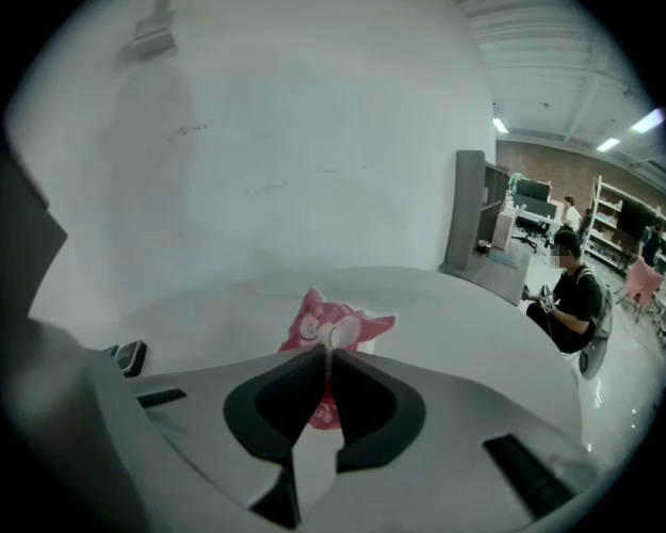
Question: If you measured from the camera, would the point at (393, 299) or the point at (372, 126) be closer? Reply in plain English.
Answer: The point at (393, 299) is nearer the lens.

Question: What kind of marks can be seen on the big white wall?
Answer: The wall has a few faint dark scuff marks.

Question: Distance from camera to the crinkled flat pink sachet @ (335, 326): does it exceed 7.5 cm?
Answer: Yes

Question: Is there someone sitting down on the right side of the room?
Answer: Yes, a person in dark clothes.

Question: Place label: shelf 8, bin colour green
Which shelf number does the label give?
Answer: Shelf 8

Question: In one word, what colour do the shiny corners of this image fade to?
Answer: Black

